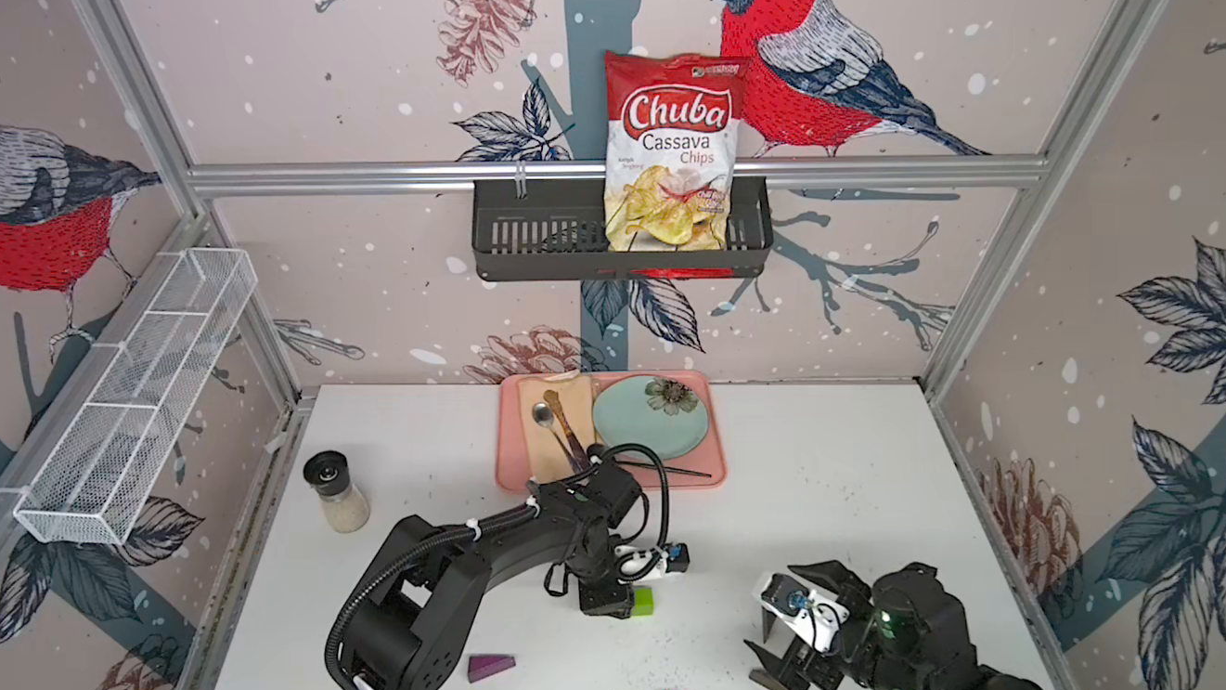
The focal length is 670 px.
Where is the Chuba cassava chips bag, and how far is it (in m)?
(670, 147), 0.853 m
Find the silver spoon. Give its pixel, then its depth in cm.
(541, 411), 116.9 cm
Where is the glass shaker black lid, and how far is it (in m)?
(343, 507), 1.011 m
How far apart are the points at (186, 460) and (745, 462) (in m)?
0.857
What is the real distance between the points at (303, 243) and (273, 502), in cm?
41.7
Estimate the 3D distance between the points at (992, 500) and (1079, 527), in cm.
18.7
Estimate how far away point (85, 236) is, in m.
0.787
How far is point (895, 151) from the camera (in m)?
0.945
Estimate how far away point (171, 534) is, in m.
0.933
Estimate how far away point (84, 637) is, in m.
0.777
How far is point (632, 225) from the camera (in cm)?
89.4
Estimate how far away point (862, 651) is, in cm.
63.6
